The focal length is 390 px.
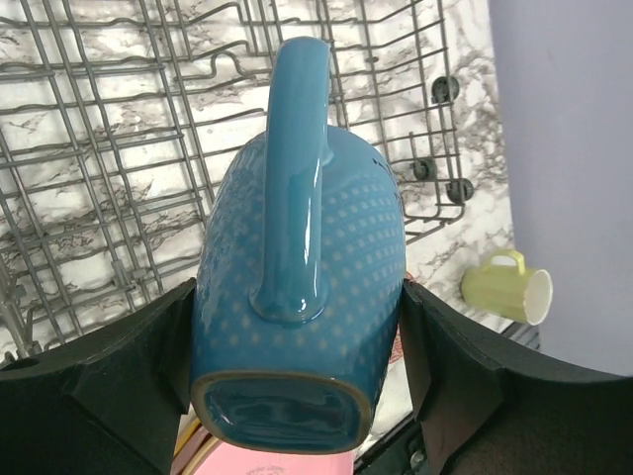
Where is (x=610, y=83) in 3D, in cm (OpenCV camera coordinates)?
(42.9, -23.4, 56.5)

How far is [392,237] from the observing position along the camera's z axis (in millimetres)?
127

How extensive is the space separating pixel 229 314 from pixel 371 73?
0.450m

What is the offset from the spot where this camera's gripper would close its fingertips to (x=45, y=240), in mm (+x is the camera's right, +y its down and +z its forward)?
(-206, -20, 148)

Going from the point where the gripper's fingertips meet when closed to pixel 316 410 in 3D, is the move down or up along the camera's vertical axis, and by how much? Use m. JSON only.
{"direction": "down", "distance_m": 0.029}

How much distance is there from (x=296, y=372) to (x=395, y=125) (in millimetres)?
471

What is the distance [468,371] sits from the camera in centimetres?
8.0

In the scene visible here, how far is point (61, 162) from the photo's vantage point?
0.989 ft

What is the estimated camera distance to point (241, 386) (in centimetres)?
10.4

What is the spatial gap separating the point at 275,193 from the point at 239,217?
2.1 centimetres

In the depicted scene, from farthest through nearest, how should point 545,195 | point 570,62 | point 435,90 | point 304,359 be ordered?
point 545,195 → point 570,62 → point 435,90 → point 304,359

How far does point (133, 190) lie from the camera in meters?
0.334

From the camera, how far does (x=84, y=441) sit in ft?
0.225

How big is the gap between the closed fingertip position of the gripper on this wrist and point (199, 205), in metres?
0.249

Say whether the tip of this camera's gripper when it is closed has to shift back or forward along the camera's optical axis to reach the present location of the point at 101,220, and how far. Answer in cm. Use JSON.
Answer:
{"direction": "forward", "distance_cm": 16.8}

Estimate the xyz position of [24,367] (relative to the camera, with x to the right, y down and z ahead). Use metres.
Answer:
(-0.053, 0.023, 0.069)

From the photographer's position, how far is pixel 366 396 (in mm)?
101

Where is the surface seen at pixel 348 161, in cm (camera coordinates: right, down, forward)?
(1.0, -2.7, 13.3)

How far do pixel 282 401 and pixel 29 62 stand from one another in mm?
322

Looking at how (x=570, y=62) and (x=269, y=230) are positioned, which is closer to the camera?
(x=269, y=230)

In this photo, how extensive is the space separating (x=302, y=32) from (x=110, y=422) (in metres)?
0.432

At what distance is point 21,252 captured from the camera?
28.6 cm

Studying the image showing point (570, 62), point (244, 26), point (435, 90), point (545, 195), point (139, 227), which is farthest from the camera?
point (545, 195)

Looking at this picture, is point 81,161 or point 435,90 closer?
point 81,161

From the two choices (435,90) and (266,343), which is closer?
(266,343)

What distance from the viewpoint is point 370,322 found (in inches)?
4.20
